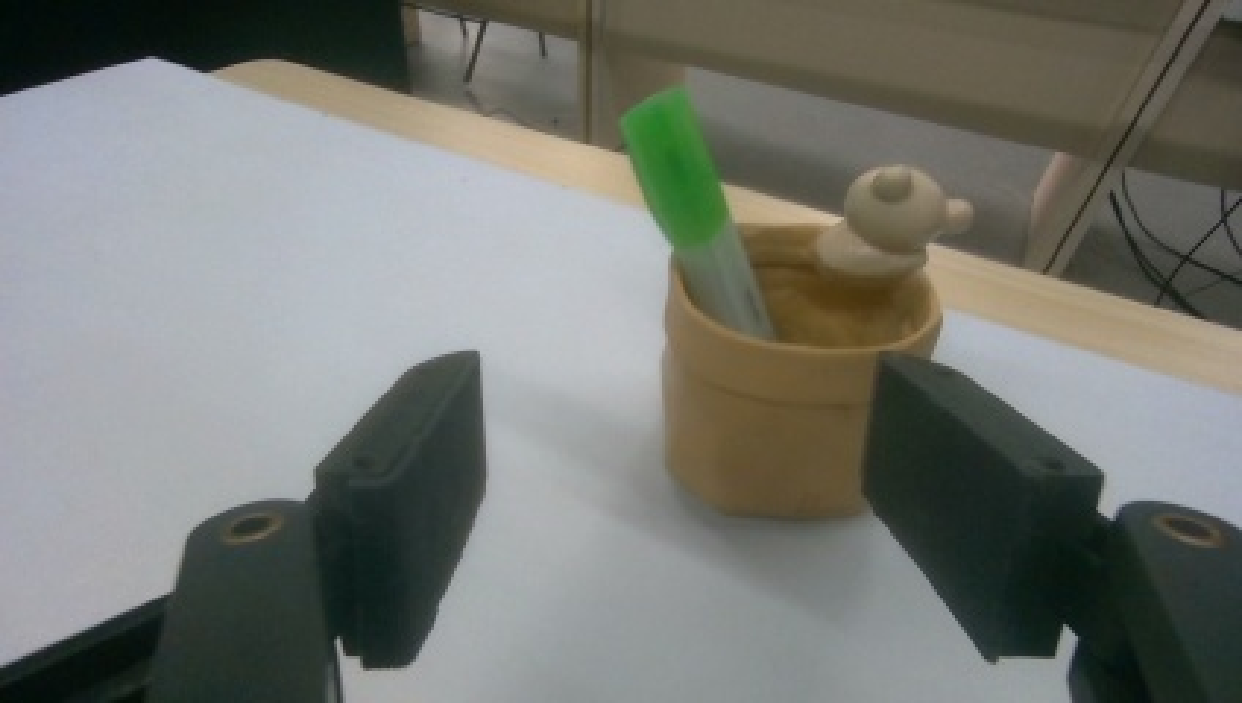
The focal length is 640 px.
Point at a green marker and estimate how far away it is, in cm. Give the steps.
Pixel: (669, 156)
Edge pixels: (667, 233), (728, 211)
Size in the image = sqrt((728 - 667)**2 + (233 - 211)**2) = 65 px
Real size ~ 1.9 cm
Depth = focal length * real size / size in the image = 640 * 1.9 / 65 = 18.7 cm
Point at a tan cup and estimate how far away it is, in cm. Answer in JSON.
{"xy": [765, 399], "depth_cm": 17.3}
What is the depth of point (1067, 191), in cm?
140.1
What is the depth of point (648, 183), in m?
0.181
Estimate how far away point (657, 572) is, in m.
0.200
